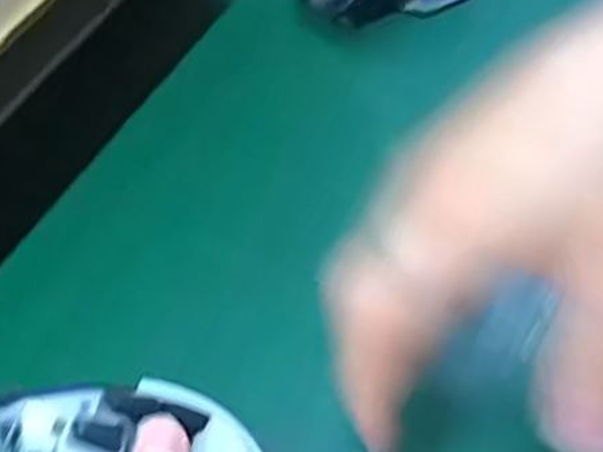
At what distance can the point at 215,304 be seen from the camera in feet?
1.621

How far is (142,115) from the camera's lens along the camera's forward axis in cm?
50.4

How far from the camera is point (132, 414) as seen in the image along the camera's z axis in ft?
0.855

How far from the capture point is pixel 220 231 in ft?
1.642

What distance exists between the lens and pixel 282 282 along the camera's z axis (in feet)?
1.647

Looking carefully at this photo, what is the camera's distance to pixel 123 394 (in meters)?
0.260

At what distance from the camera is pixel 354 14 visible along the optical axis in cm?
49.8
